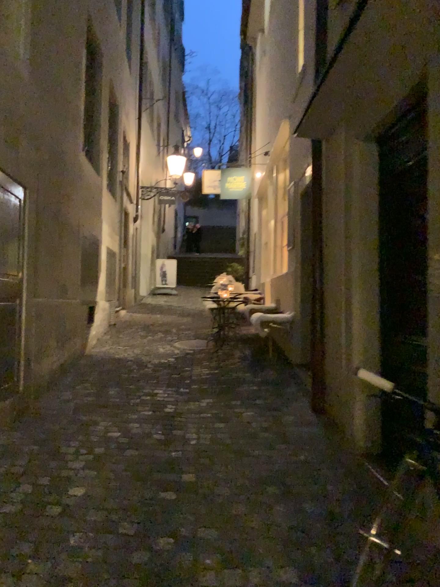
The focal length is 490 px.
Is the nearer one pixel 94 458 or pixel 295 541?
pixel 295 541

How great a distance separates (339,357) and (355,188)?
50.7 inches

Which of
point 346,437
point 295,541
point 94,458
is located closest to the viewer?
point 295,541

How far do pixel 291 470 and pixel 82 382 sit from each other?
93.8 inches

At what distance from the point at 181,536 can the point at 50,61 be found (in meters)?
3.79

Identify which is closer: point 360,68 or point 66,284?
point 360,68

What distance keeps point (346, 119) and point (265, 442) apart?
90.5 inches

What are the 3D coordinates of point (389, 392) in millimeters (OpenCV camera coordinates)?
(562, 346, 1603)

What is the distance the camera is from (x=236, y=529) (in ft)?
7.55

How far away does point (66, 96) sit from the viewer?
14.9ft

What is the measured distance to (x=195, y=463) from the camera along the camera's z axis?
3012 millimetres

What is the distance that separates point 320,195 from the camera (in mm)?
4211

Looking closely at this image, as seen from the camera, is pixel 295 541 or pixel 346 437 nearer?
pixel 295 541

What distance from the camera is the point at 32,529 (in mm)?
2207

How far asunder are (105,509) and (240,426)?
145 centimetres

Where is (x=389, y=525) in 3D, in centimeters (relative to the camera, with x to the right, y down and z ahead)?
(62, 86, 176)

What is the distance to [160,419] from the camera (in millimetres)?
3764

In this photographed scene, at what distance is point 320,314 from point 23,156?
269cm

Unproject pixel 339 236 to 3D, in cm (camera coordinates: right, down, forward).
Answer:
(93, -39, 377)

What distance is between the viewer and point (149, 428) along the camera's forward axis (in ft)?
11.7

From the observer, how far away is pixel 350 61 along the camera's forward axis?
2.74m

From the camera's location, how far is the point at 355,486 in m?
2.72

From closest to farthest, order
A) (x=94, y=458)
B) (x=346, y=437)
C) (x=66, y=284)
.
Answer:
(x=94, y=458) → (x=346, y=437) → (x=66, y=284)
